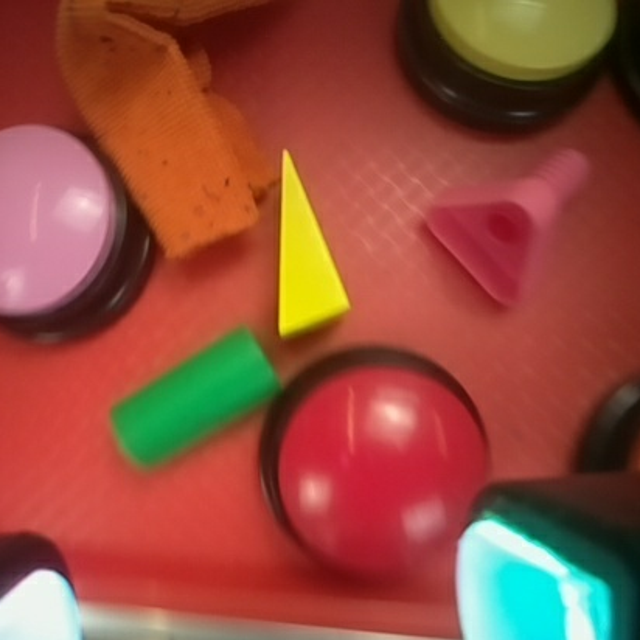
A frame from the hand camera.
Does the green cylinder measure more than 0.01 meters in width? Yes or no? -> Yes.
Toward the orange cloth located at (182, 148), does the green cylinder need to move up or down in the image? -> Up.
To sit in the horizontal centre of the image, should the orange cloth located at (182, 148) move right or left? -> Right.
